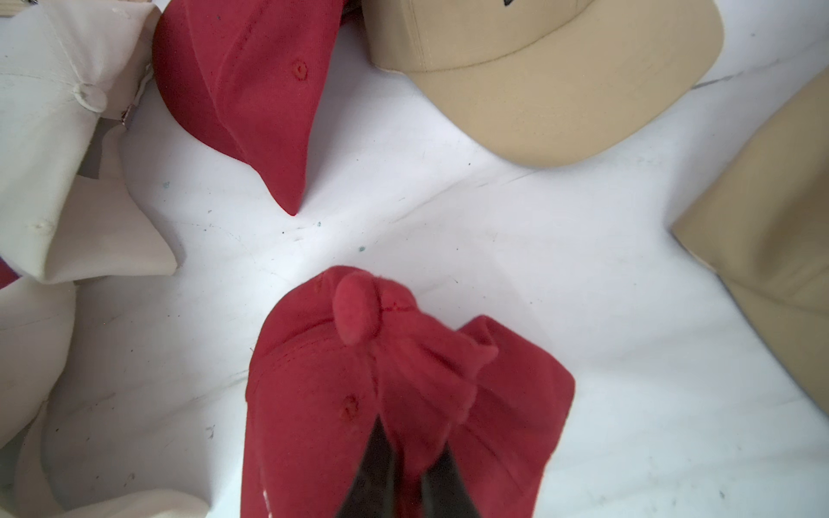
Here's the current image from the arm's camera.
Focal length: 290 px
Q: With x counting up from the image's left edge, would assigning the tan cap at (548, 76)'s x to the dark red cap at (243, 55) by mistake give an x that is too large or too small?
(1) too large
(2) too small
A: 1
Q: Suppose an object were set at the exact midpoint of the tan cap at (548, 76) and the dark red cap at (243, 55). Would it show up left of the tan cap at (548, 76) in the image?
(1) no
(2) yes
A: 2
